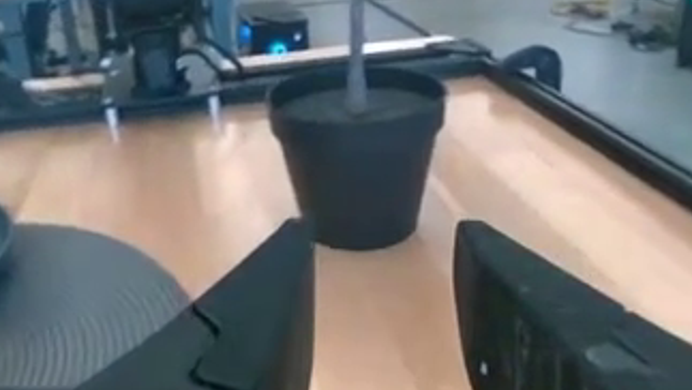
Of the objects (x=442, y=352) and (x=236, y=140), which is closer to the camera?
(x=442, y=352)

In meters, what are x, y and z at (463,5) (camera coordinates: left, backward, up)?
(-0.660, -3.907, 1.074)

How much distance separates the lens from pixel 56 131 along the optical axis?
70.5 cm

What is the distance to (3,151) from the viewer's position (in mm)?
662

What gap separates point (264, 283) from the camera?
0.08 m

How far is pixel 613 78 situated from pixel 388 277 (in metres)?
3.08

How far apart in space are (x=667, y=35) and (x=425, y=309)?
12.307ft

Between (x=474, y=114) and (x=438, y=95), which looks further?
(x=474, y=114)

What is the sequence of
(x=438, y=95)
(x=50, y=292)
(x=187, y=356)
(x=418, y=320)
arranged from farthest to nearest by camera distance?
(x=438, y=95) → (x=50, y=292) → (x=418, y=320) → (x=187, y=356)

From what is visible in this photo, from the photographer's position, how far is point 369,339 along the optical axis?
38.5 centimetres

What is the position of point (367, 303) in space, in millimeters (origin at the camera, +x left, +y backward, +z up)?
(-12, -413, -63)

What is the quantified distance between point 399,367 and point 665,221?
9.32 inches

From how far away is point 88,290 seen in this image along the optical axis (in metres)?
0.43

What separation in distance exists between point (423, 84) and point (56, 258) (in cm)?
28.2

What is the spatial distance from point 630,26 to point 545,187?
368.9cm

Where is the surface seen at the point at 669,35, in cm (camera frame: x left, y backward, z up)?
(-167.9, -364.7, 83.5)

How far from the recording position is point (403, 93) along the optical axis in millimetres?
507

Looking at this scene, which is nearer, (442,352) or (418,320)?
(442,352)

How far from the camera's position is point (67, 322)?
0.40 m

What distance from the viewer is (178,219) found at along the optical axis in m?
0.52

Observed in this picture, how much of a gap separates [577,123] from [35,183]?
482 mm

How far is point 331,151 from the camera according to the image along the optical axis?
425mm

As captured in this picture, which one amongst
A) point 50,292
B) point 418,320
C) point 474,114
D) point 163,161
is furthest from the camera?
point 474,114
